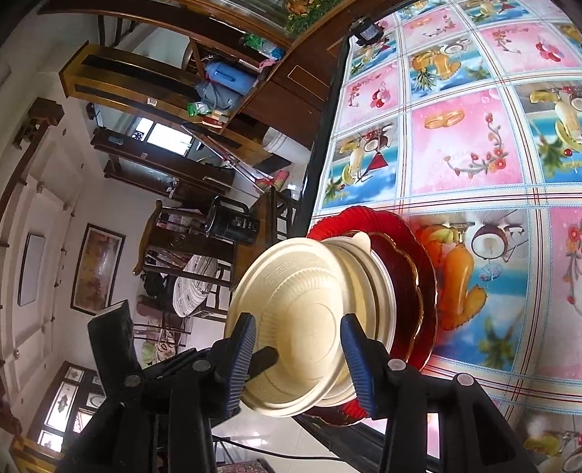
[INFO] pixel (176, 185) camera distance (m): 3.767
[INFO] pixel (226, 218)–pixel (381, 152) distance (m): 0.915
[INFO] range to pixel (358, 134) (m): 0.335
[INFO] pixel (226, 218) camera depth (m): 1.100
